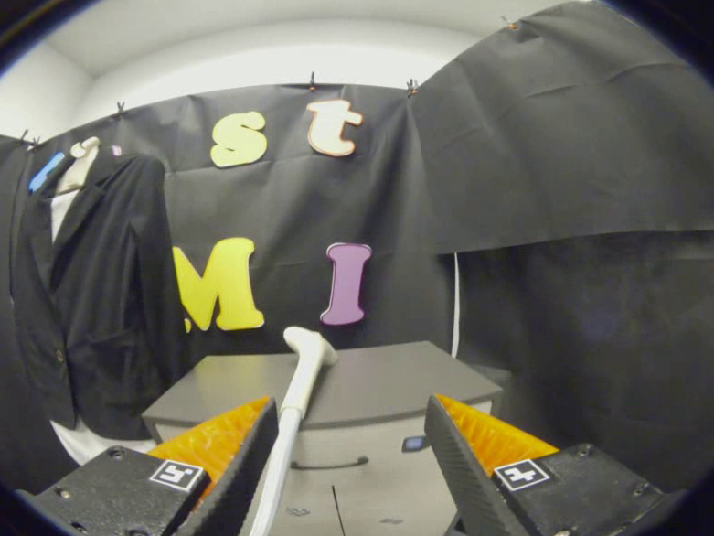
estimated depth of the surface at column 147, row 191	431 mm
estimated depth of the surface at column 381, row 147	983 mm
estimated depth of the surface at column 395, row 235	1017 mm
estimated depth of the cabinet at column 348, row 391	409 mm
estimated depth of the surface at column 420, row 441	345 mm
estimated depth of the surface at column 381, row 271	1012 mm
